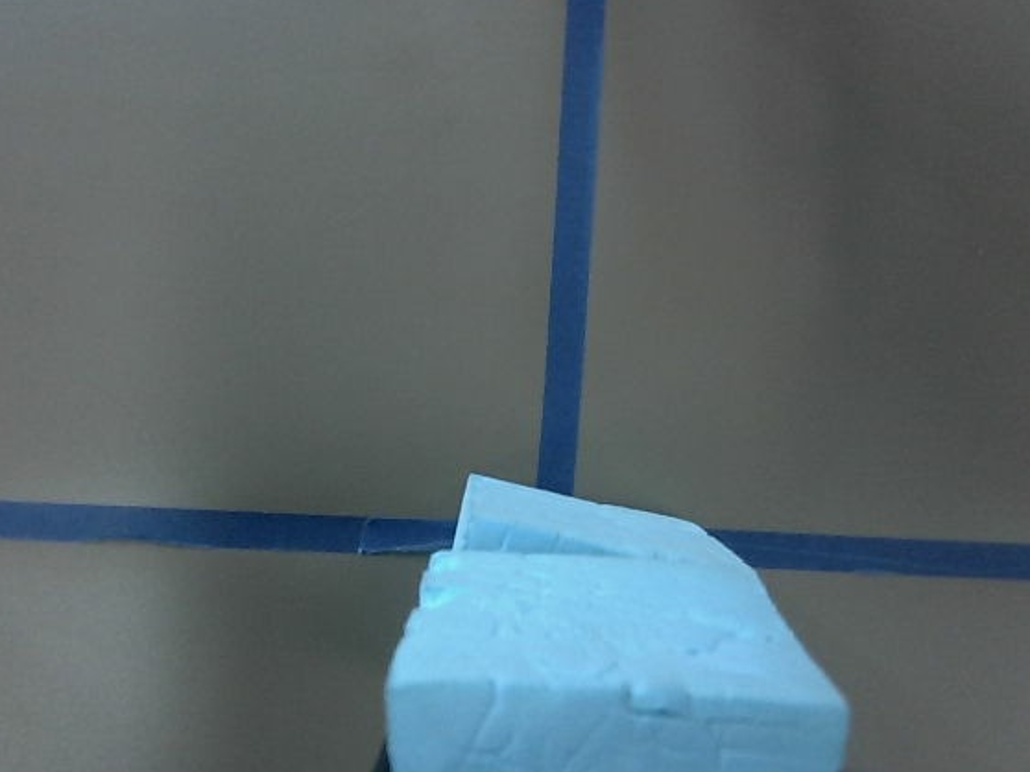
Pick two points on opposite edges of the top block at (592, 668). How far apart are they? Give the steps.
Actual size ≈ 6.7 cm
Opposite edges: (390, 668), (818, 668)
Size in the image = 818 − 390 = 428 px
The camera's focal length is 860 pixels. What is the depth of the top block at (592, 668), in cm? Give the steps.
Depth = focal length × actual size / size in the image = 860 × 6.7 / 428 = 13.5 cm
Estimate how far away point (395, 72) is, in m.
0.224
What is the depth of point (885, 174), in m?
0.230
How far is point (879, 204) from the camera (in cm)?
23.0
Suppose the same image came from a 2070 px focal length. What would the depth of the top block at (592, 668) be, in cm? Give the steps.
Depth = focal length × actual size / size in the image = 2070 × 6.7 / 428 = 32.4 cm
